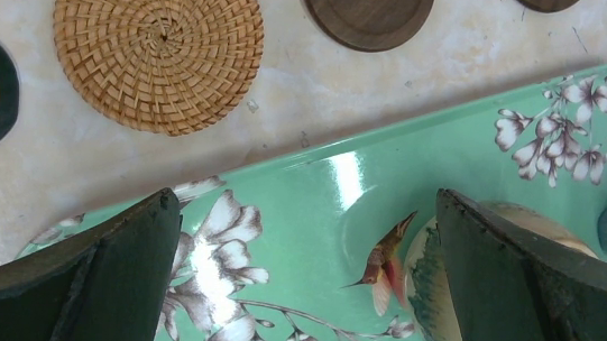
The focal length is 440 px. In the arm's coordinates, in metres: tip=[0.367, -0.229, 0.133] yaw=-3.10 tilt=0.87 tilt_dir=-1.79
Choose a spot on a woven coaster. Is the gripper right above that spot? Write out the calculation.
Woven coaster: pixel (157, 30)
Spot straight below the gripper: (257, 173)
Gap right in the picture ≈ -0.053 m
Gap up in the picture ≈ 0.077 m
Picture right, in the arm's axes = (cos(yaw), sin(yaw)) = (cos(-3.10), sin(-3.10)) = (-0.999, -0.042)
Picture up, in the arm's axes = (-sin(yaw), cos(yaw)) = (0.042, -0.999)
Move = gap right · picture right + gap up · picture up = -0.053 · (-0.999, -0.042) + 0.077 · (0.042, -0.999) = (0.056, -0.075) m
New position = tip + move = (0.367, -0.229) + (0.056, -0.075) = (0.423, -0.304) m
Length of the move = √(0.056² + (-0.075)²) = 0.094 m
Lined up (within 0.02 m)? 0.094 ≥ 0.02, so no
